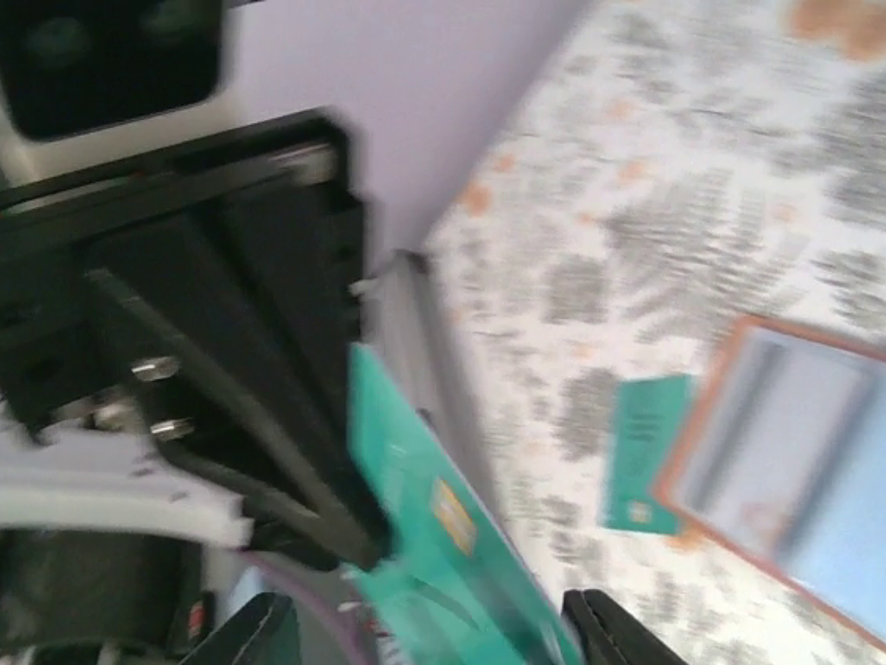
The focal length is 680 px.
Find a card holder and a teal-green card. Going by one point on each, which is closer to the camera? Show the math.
Card holder: at (880, 473), depth ≈ 25.9 cm
Teal-green card: at (651, 402), depth ≈ 37.8 cm
Depths: 25.9 < 37.8
Closer to the camera: card holder
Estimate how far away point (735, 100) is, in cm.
38.0
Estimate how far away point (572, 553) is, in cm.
39.9
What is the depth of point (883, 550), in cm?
25.1
